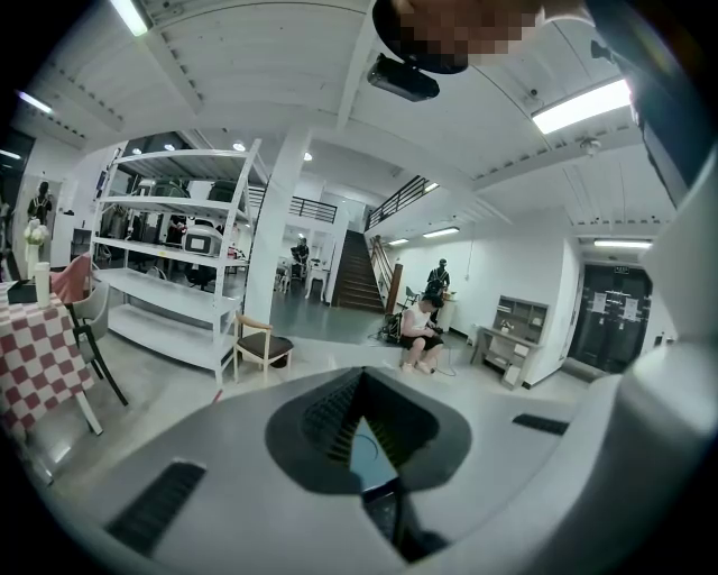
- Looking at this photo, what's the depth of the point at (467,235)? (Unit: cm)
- About 334 centimeters.
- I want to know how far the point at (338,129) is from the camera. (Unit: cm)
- About 144 centimeters.
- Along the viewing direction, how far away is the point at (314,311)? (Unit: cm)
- About 283 centimeters.
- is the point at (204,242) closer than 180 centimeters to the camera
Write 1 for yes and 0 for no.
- 1
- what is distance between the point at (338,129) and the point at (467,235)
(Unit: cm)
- About 331 centimeters.
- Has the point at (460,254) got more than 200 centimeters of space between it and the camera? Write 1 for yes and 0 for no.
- 1
